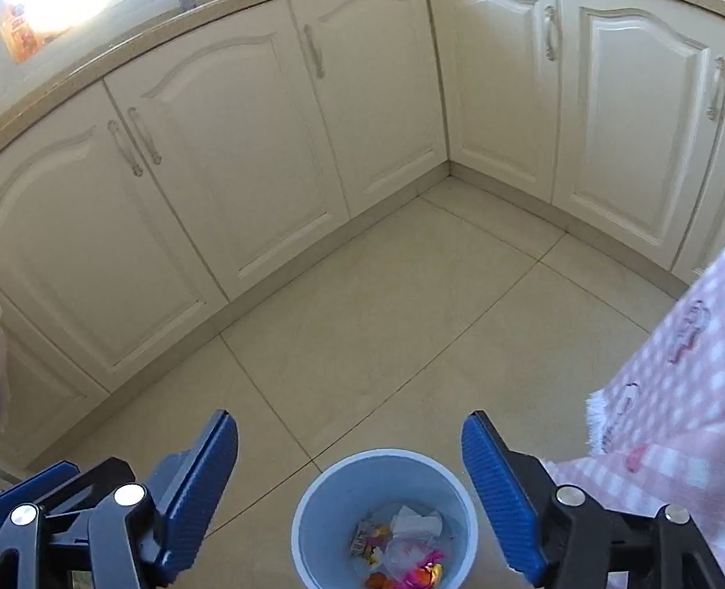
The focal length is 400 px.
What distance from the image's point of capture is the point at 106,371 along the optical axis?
0.882 m

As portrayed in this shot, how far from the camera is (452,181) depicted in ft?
4.507

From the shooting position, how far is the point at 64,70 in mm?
841

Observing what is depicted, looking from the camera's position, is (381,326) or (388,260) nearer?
(381,326)

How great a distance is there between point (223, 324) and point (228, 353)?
0.303 feet

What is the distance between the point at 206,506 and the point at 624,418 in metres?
0.392

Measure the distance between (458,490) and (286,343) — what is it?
0.666 meters

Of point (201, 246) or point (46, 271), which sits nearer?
point (46, 271)

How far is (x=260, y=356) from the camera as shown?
102.0cm

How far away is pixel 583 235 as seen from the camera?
1050mm

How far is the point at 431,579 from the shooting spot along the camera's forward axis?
1.807 ft

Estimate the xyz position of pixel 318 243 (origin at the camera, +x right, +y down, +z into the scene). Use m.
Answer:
(-0.129, -0.151, 1.164)

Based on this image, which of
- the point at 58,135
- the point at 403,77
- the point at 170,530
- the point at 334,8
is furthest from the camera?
the point at 403,77

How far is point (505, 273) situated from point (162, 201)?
887 mm

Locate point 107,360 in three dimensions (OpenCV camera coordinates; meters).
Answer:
(-0.665, 0.166, 0.875)

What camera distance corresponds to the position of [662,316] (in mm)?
843

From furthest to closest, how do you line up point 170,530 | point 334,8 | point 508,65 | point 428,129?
point 428,129 > point 508,65 > point 334,8 > point 170,530

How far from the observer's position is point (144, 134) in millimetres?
680

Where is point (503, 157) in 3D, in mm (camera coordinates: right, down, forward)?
(440, -429, 1131)

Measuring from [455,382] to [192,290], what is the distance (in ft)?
2.249

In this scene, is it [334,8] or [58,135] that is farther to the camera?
[334,8]

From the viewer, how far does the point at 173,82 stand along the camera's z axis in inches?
25.96

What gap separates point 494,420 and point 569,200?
0.669 meters
